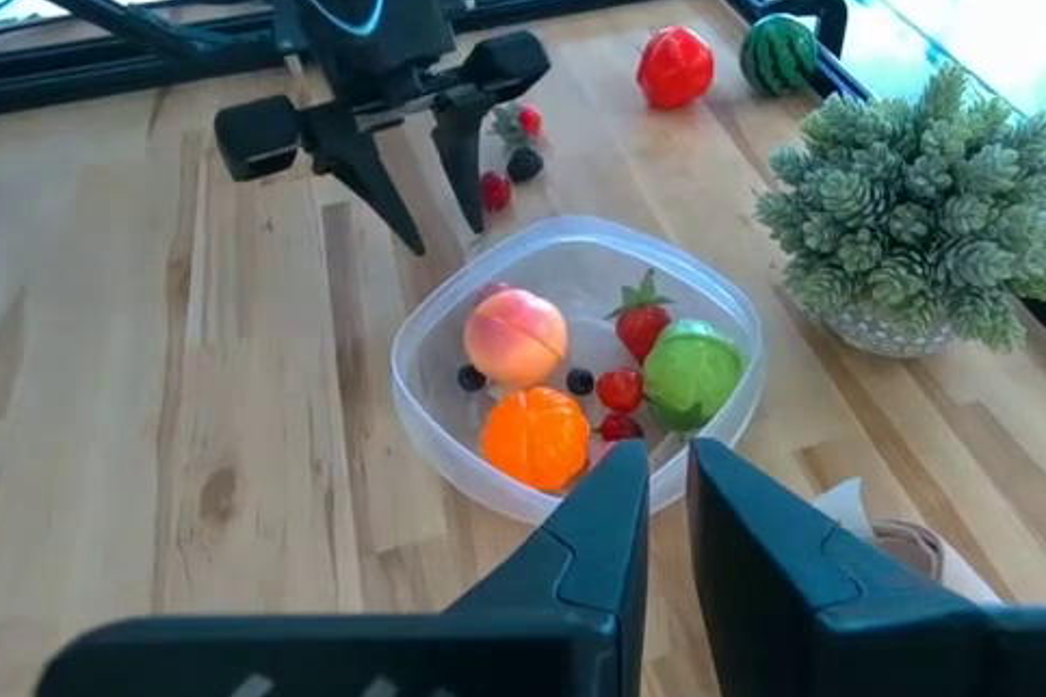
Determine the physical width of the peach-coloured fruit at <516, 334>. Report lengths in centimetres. ~5.7 cm
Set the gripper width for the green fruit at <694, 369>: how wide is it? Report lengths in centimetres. ~4.9 cm
